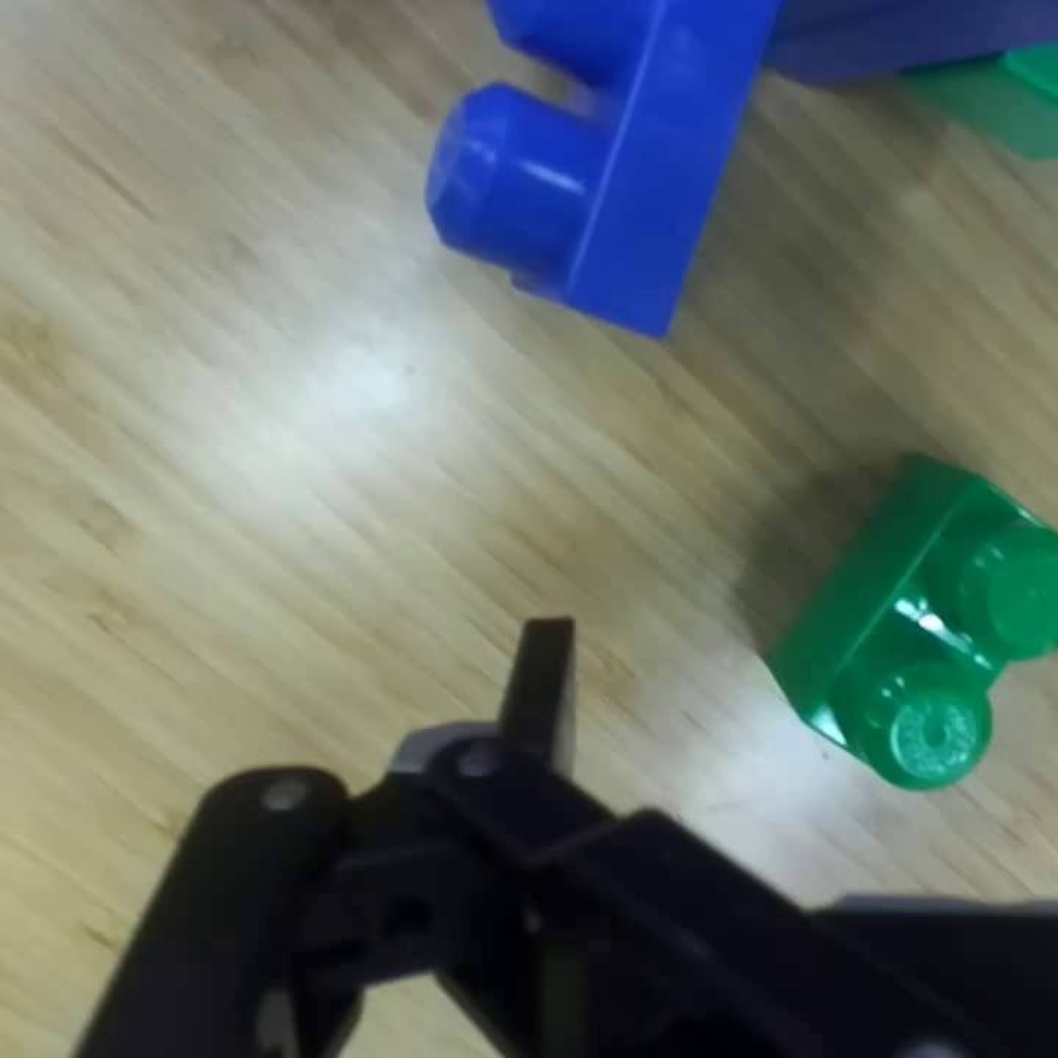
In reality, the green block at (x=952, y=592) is 6.0cm wide.
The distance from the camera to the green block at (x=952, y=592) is 21.2cm.
